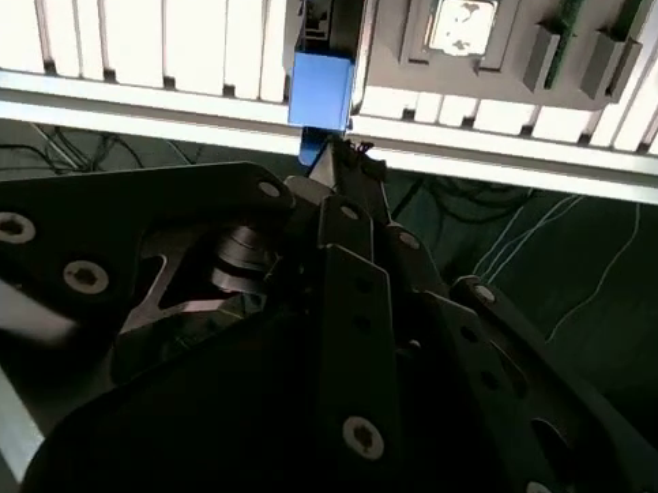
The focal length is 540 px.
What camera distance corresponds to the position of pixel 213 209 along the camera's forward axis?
10.0 centimetres

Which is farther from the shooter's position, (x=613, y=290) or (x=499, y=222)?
(x=613, y=290)

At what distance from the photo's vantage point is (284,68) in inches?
13.26

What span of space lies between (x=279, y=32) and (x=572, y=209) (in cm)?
123.2

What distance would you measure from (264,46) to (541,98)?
176mm

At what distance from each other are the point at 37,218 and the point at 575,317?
5.591 feet

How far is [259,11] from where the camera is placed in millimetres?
316

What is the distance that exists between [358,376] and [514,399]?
2.7 cm

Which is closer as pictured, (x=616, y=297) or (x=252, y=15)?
(x=252, y=15)

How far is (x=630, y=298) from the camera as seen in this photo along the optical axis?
1552 mm

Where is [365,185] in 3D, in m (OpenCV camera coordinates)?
(0.010, -0.017, 0.149)

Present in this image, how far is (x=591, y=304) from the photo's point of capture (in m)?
1.561

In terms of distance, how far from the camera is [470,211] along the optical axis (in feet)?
4.498

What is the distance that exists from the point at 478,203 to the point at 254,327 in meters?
1.335

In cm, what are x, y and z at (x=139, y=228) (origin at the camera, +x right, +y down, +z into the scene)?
(-3.0, -0.3, 8.5)

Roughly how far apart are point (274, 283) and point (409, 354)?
0.032 m

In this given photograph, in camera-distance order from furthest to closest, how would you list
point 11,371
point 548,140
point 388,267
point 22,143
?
1. point 22,143
2. point 548,140
3. point 388,267
4. point 11,371

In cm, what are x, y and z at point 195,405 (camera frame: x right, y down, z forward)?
(-1.7, 2.0, 6.8)

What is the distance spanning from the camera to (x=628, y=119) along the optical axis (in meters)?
0.352

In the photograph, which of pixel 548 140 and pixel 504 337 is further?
pixel 548 140

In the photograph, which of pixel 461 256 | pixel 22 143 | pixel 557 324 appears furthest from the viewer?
pixel 557 324

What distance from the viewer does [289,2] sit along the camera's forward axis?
1.015ft

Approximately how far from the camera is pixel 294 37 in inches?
12.61
